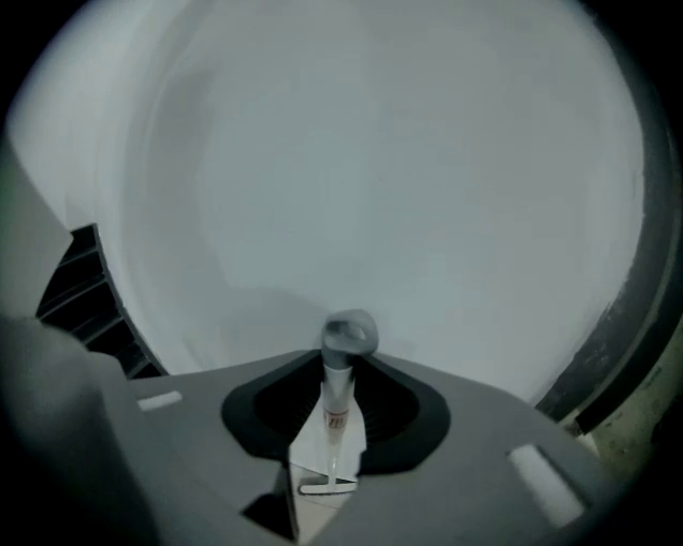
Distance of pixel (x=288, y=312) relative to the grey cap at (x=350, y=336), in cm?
4.1 cm or so.
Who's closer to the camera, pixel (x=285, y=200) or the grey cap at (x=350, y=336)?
Looks like pixel (x=285, y=200).
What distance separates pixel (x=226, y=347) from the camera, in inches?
Around 4.1 in.
